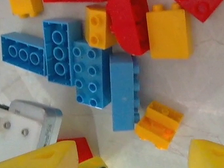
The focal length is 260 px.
Query: How far sideways must you move the gripper to be aligned with the small yellow lego at (159, 125) in cm?
Result: 2.5 centimetres to the right, more or less.
Query: How far must the jaws travel forward to reach the level of the small yellow lego at (159, 125) in cm?
Result: Estimated 10.8 centimetres.
